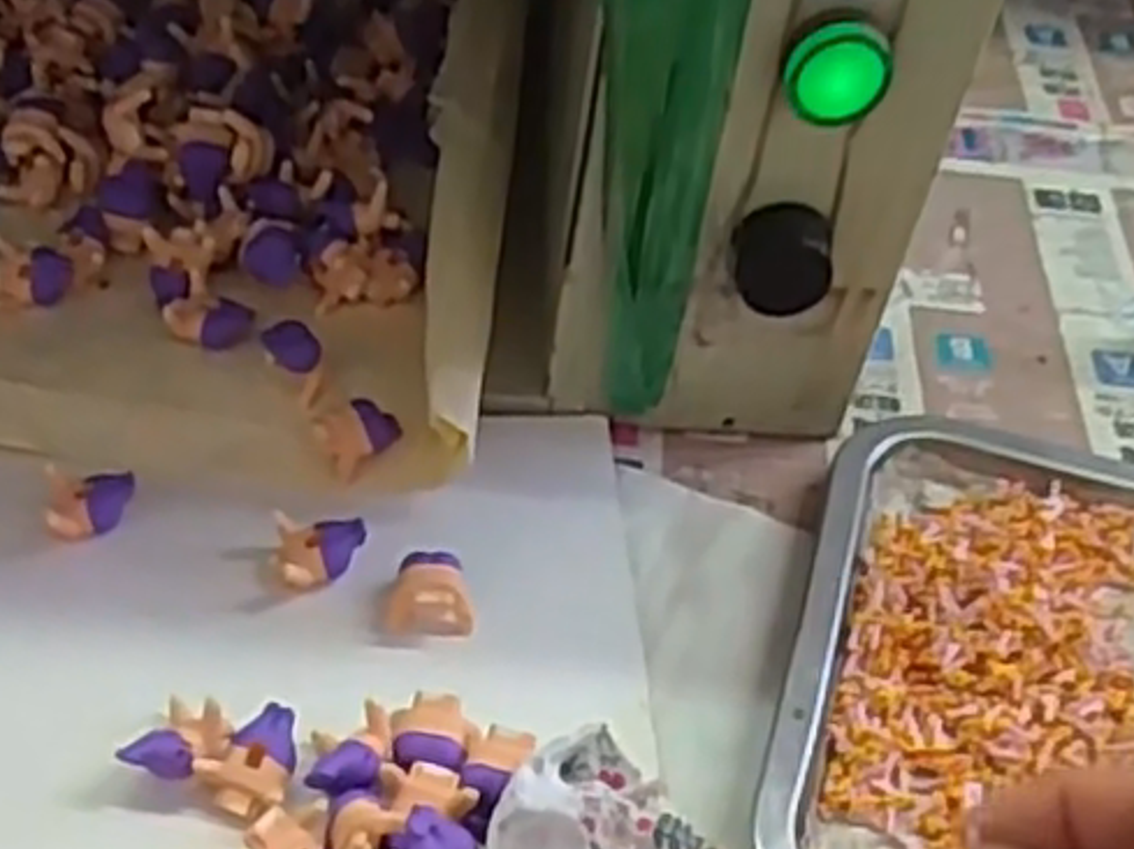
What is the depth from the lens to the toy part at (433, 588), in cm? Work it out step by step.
Edges: (383, 608), (473, 608)
Real span across the line of sight ≈ 2.8 cm
Span in the image = 473 - 383 = 90 px
Focal length ≈ 1450 px
Distance from the camera = focal length · real span / span in the image = 1450 · 2.8 / 90 = 45.1 cm
